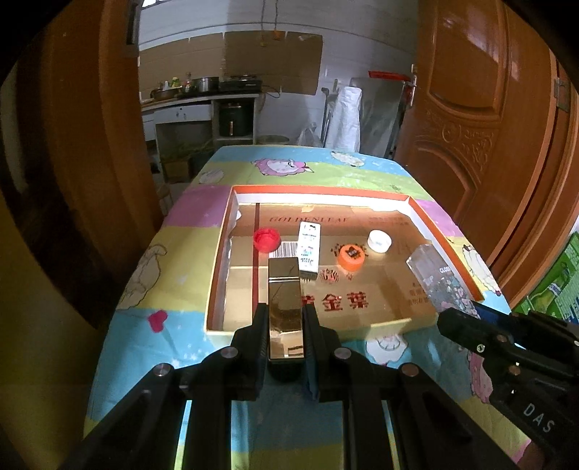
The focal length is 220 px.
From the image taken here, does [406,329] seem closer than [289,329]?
No

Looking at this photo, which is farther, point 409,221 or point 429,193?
point 429,193

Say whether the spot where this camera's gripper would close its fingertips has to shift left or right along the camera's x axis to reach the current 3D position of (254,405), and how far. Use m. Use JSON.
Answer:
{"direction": "left", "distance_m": 0.024}

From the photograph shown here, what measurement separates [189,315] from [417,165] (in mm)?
1092

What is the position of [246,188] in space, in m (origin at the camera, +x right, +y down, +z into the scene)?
(-0.059, -0.094, 0.315)

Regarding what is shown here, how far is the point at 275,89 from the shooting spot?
5.359 feet

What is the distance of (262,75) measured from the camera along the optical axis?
1.54 m

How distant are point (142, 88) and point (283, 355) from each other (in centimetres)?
258.6

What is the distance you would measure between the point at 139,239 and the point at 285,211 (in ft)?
0.69

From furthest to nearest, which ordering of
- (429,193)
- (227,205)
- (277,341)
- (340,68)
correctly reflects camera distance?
(340,68) > (429,193) > (227,205) > (277,341)

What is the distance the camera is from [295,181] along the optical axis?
404mm

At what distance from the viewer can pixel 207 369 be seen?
0.07m

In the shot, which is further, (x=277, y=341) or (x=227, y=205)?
(x=227, y=205)

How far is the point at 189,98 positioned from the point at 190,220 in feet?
5.04

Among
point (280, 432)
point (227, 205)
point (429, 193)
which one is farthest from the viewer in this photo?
point (429, 193)

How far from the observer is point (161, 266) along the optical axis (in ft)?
0.75

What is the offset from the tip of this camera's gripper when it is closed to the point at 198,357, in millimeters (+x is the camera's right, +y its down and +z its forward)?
(-74, 53, 31)

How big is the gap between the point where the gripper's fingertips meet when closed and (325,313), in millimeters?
86

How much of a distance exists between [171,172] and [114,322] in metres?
1.86

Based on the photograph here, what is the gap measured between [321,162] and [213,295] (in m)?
0.42

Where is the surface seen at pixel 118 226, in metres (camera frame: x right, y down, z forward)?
(-0.194, -0.030, 0.201)

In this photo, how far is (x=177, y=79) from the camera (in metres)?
1.42

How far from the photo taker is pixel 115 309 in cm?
18.0

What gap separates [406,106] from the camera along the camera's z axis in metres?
0.86

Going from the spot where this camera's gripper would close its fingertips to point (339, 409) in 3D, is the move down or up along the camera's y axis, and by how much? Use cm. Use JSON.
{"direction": "down", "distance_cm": 8.8}

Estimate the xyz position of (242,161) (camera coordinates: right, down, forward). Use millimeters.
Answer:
(-103, -209, 474)

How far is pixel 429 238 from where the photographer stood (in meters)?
0.29
